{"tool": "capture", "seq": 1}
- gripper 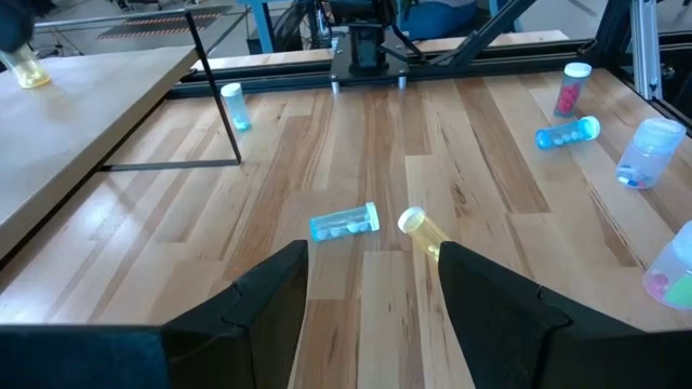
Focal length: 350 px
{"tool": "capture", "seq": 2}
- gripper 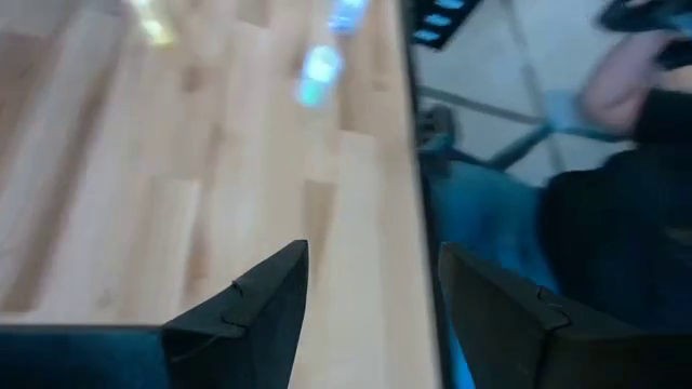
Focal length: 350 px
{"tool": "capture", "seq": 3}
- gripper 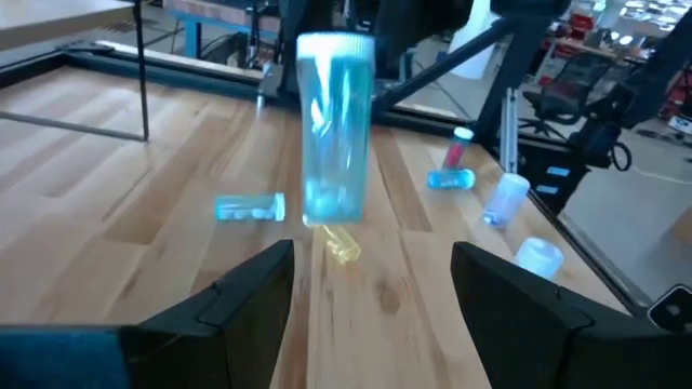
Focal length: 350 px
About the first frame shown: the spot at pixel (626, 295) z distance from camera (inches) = 10.2
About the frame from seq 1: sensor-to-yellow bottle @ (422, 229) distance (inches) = 12.2
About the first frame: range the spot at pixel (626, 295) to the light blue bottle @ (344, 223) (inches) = 9.0
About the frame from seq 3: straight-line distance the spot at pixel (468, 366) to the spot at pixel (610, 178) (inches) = 153.9
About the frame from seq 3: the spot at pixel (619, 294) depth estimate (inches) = 14.2
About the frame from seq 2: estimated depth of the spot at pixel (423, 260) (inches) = 14.6
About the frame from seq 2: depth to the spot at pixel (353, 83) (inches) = 16.9
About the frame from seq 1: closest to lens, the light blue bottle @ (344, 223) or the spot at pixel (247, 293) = spot at pixel (247, 293)
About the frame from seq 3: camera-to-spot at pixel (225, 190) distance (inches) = 14.5
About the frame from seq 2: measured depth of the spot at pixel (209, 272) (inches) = 11.4
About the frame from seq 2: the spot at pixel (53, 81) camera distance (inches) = 11.8
